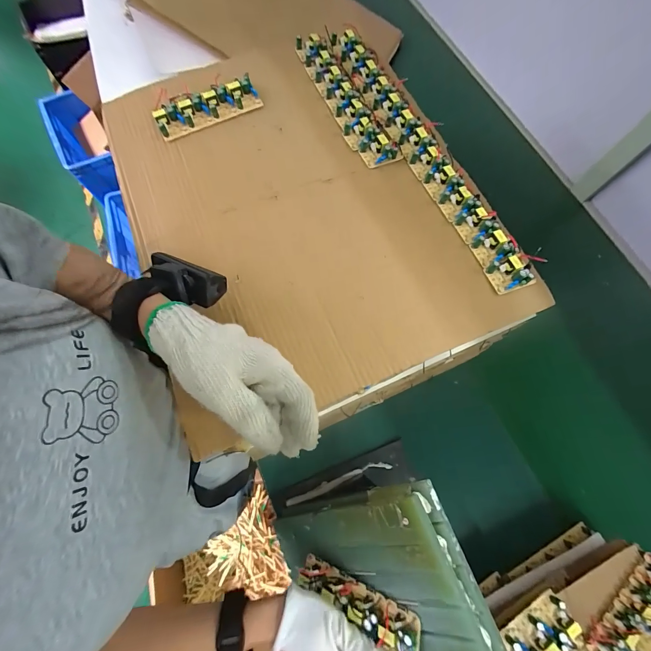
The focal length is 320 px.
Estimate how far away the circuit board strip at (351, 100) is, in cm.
43.4
